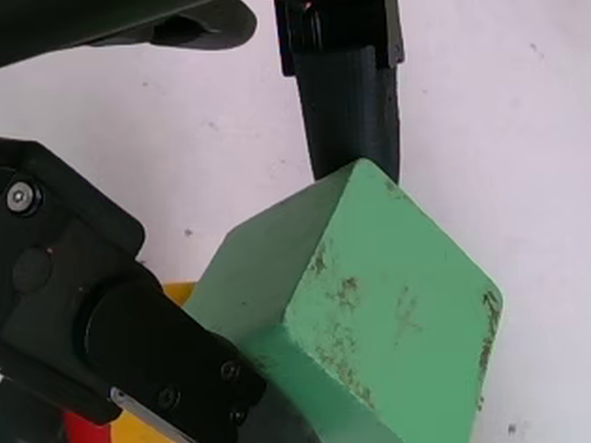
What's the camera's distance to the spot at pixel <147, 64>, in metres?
It's about 0.320 m away.
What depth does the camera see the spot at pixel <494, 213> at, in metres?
Looks like 0.391 m.
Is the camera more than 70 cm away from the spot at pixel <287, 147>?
Nope.
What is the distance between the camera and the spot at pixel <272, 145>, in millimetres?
Around 339 mm.
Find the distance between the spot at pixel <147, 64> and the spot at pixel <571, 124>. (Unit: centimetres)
Straight line: 26.0 cm.
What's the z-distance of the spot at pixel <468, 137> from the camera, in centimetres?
Looks like 39.9 cm.
